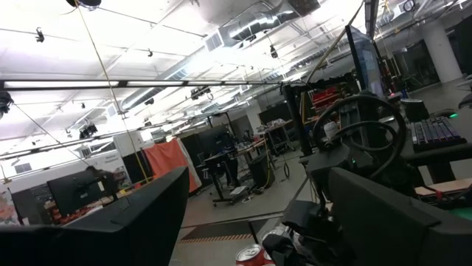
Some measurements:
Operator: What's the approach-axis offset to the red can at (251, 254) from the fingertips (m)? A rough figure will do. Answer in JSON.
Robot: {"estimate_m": 0.25}
